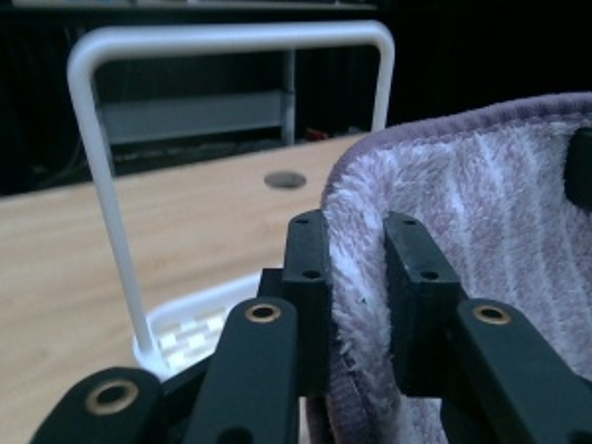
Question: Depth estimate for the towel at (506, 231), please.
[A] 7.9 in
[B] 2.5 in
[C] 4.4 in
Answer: [C] 4.4 in

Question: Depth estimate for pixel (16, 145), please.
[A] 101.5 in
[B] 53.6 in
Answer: [B] 53.6 in

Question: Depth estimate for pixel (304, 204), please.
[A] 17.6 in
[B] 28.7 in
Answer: [A] 17.6 in

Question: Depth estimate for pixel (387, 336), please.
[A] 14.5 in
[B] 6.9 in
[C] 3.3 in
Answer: [C] 3.3 in

